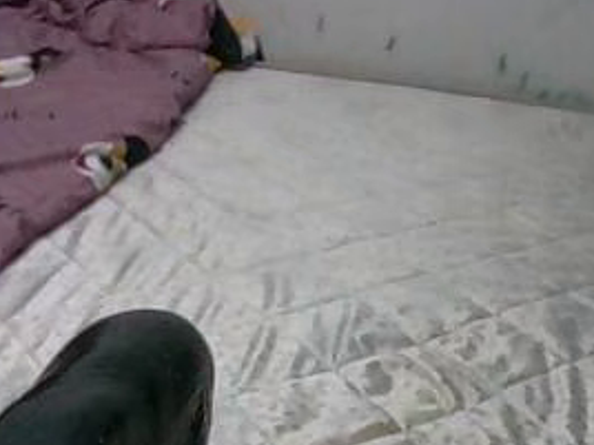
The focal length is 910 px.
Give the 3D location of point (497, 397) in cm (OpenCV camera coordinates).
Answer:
(15.9, 14.0, 69.7)

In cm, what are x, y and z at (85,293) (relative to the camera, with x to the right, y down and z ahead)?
(-18.5, 6.5, 83.0)

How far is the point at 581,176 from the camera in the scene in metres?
1.152

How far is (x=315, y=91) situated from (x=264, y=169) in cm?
32.5

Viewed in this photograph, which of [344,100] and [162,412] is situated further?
[344,100]

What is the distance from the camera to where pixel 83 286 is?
2.763 ft

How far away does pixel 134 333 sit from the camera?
9.7cm

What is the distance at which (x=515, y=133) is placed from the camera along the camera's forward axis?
1.292 meters

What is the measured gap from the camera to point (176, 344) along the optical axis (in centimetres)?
9.7

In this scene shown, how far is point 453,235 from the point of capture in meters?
0.969

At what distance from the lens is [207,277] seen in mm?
862

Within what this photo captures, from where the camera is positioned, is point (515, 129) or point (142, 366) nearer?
point (142, 366)

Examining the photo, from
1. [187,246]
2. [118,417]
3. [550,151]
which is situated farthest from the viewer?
[550,151]

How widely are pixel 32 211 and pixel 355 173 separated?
376 mm

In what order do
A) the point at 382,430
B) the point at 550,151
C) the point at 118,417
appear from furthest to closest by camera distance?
1. the point at 550,151
2. the point at 382,430
3. the point at 118,417

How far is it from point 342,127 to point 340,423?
2.178 feet

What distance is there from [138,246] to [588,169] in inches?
24.07

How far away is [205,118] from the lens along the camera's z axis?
1.267m

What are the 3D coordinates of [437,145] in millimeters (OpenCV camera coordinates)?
(191, -105, 1223)

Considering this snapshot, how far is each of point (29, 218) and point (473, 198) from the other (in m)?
0.488

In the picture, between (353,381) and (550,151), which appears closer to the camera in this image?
(353,381)

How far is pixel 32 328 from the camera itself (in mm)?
776

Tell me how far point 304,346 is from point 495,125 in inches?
26.60
